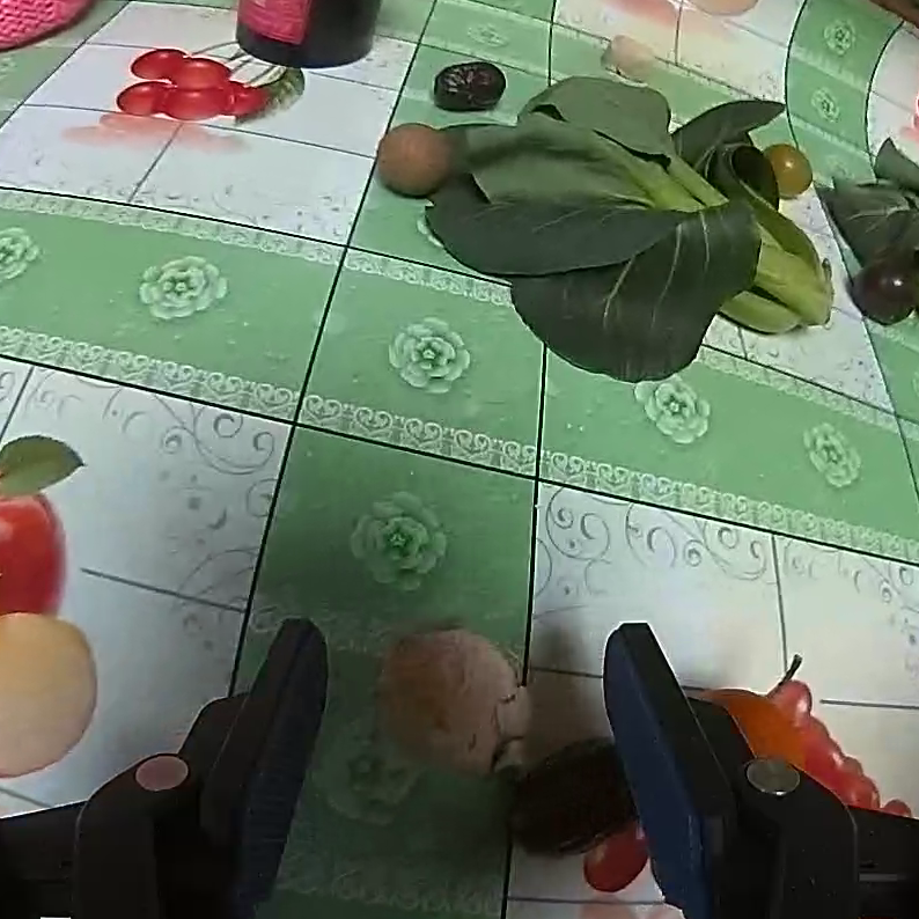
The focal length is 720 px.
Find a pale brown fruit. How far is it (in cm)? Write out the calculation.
Pixel: (455, 700)
Edge pixels: (378, 679), (530, 715)
Apparent size = √((530 - 378)² + (715 - 679)²) = 156 px
Real size ≈ 3.2 cm
Distance from the camera = focal length × real size / apparent size = 720 × 3.2 / 156 = 14.8 cm
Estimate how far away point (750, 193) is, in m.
0.212
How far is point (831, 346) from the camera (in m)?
0.230
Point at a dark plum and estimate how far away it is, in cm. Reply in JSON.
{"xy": [889, 289], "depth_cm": 23.6}
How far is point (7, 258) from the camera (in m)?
0.163
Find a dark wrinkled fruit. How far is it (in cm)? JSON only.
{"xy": [571, 799], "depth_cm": 12.7}
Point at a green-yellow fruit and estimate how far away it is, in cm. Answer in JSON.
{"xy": [791, 168], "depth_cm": 26.0}
